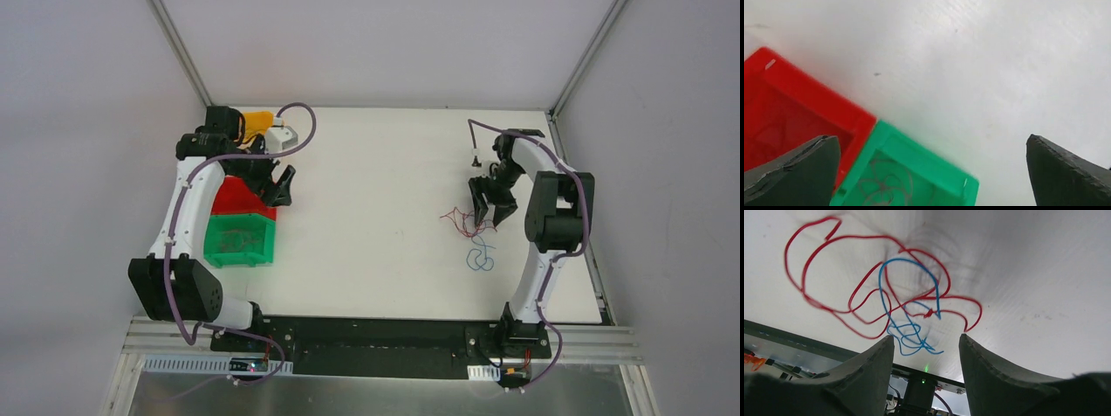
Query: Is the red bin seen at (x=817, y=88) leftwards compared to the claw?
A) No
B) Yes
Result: B) Yes
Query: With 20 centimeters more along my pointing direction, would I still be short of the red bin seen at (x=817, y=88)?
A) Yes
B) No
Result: B) No
